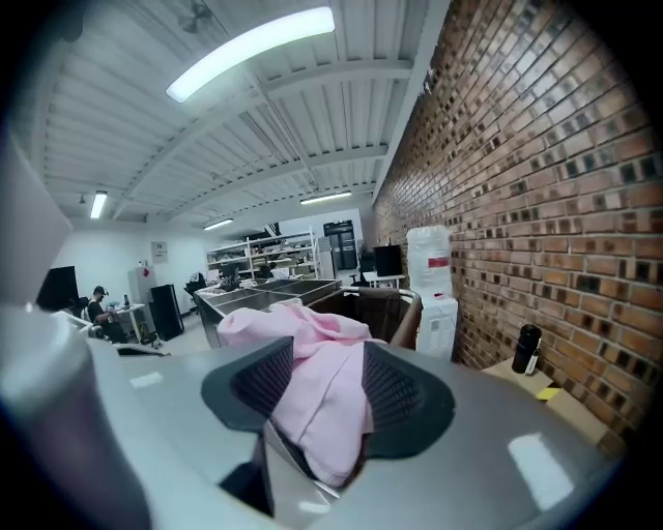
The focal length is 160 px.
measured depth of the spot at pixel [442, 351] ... 80 cm
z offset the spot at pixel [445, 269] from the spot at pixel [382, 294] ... 33 cm
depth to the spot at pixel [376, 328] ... 55 cm
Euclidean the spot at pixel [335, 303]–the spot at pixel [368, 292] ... 13 cm
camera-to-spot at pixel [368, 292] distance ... 58 cm
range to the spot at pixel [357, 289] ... 61 cm
